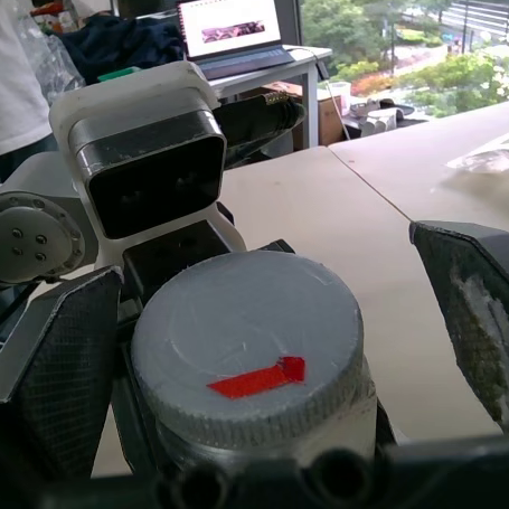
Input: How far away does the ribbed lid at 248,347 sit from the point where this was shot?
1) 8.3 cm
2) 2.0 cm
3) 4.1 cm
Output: 1
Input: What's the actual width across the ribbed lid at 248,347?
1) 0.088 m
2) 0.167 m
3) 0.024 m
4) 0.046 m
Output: 4
